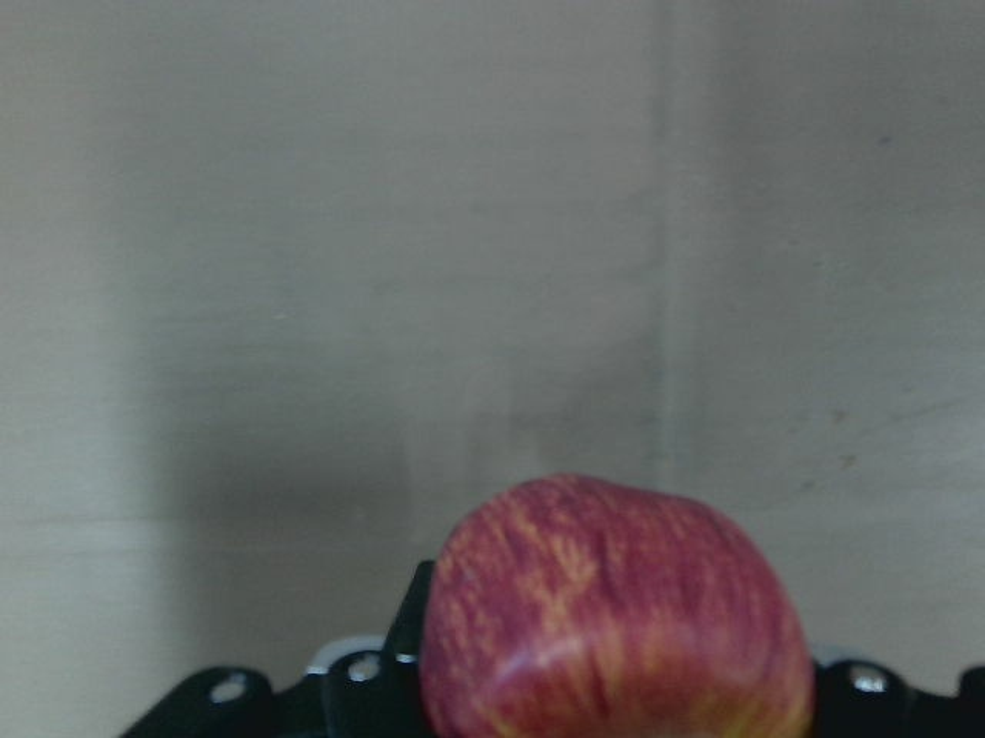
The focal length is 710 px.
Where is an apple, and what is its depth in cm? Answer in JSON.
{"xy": [601, 608], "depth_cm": 9.8}
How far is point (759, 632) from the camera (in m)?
0.10
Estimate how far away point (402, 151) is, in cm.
18.5
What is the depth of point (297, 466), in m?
0.19
